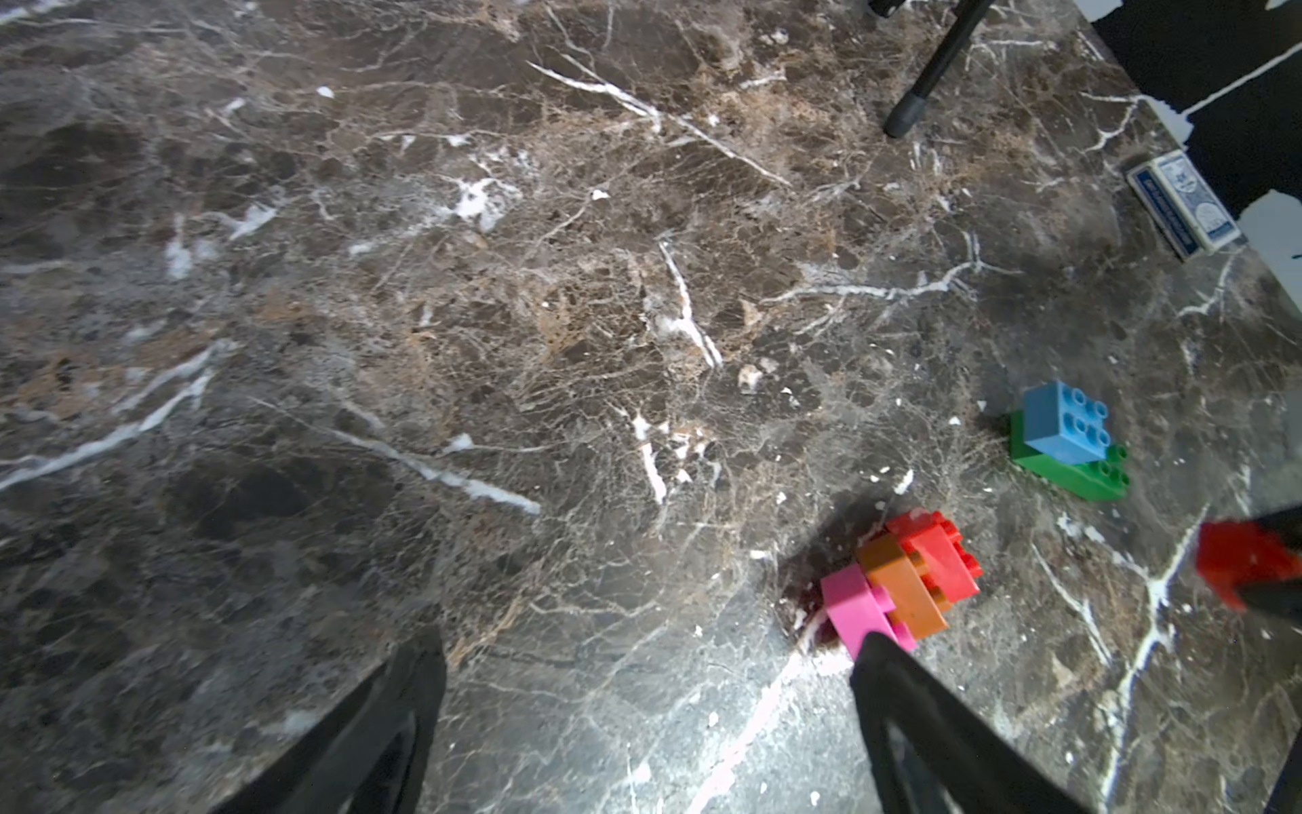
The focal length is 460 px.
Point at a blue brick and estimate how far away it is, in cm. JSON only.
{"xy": [1064, 431], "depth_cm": 24.4}
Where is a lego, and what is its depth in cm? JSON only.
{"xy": [892, 569], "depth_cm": 19.6}
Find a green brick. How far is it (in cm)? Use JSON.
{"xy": [1096, 481], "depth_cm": 26.8}
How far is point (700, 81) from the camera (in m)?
0.30
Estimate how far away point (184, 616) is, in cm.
15.0
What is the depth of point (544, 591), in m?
0.18
